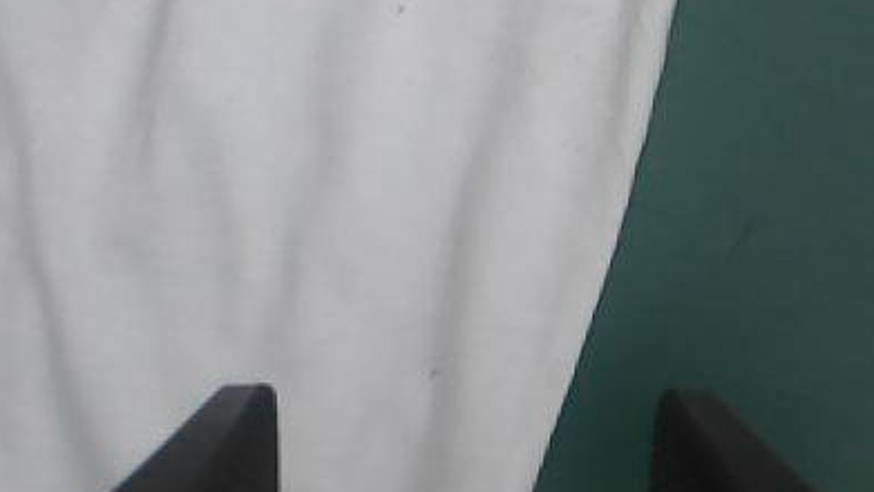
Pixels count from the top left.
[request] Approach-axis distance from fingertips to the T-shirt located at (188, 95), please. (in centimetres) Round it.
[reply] 22 cm
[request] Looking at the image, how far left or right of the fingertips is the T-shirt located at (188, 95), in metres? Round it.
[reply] Left by 0.08 m
